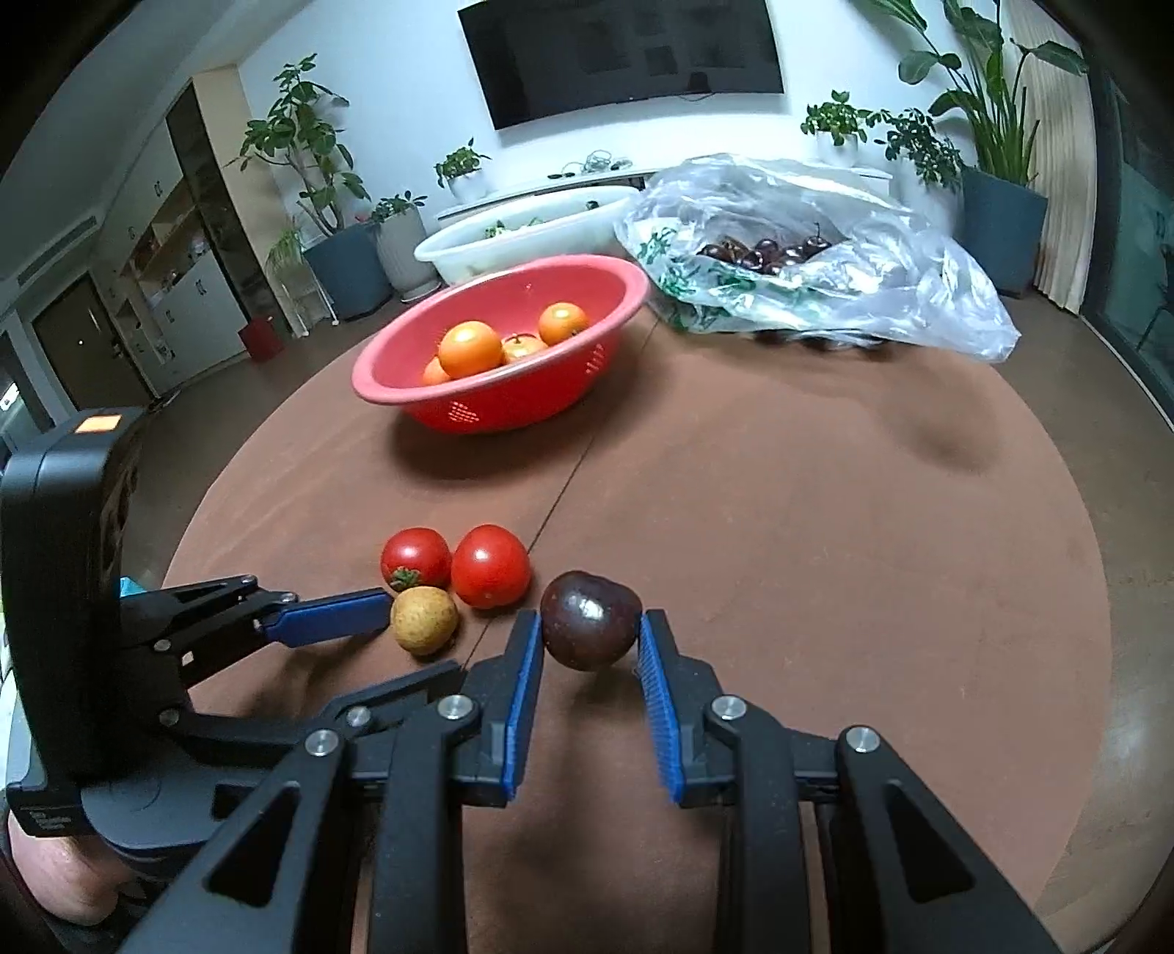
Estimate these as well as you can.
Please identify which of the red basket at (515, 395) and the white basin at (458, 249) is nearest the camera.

The red basket.

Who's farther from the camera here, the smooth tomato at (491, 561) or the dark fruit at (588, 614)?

The smooth tomato.

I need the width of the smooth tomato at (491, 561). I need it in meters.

0.031 m.

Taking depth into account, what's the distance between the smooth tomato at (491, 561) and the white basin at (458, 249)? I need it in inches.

11.7 in.

